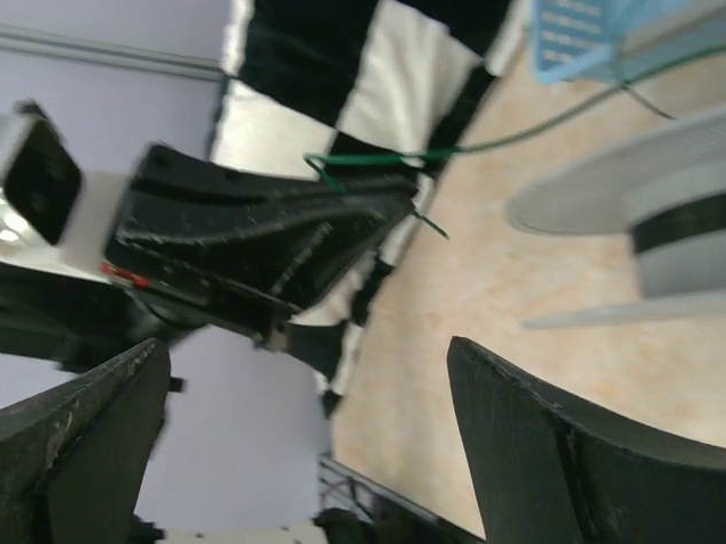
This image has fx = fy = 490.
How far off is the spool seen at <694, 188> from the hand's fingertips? approx 18.9 cm
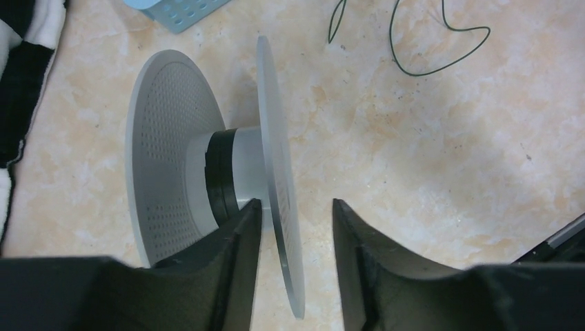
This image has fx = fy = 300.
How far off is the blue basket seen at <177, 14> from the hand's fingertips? approx 24.4 cm
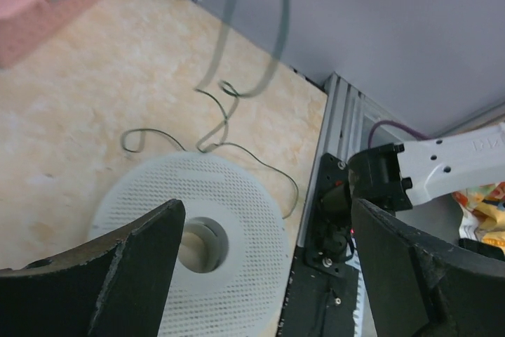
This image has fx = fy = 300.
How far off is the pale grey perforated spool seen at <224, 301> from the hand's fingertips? approx 17.4 cm
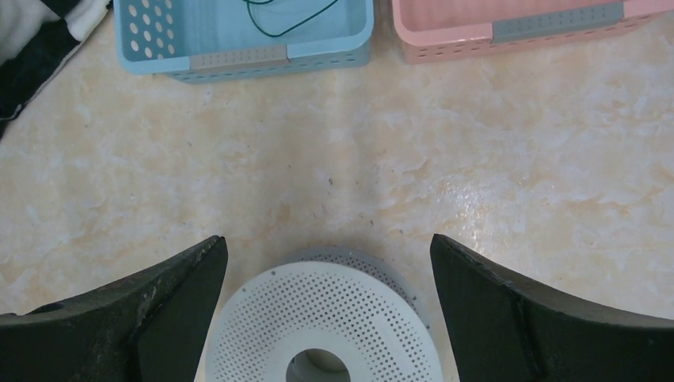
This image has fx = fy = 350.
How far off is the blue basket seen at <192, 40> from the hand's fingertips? approx 30.8 cm
